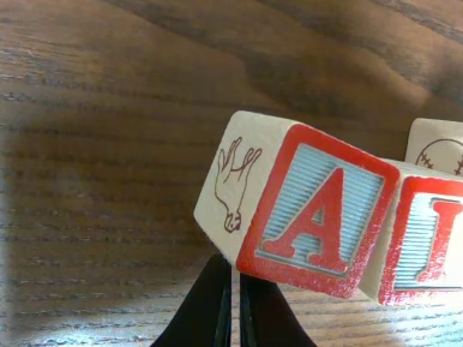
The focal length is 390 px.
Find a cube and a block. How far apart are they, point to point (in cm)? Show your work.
Cube: at (295, 199), depth ≈ 7.4 cm
Block: at (420, 269), depth ≈ 8.7 cm
Offset across the image ≈ 3.5 cm
Depth offset = 8.7 − 7.4 = 1.3 cm
Total distance = √(offset across the image² + depth offset²) = √(3.5² + 1.3²) = 3.7 cm
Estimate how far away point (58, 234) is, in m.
0.09
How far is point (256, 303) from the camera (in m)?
0.07
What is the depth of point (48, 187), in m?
0.09
